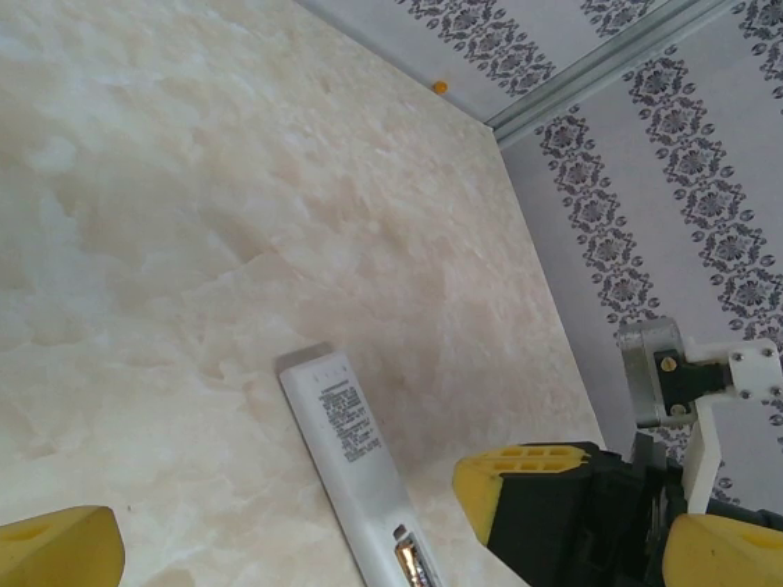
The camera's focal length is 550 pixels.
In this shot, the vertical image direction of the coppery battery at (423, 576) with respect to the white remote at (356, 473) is down.
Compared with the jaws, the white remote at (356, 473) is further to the left in the image.
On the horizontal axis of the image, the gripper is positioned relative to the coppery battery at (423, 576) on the left.
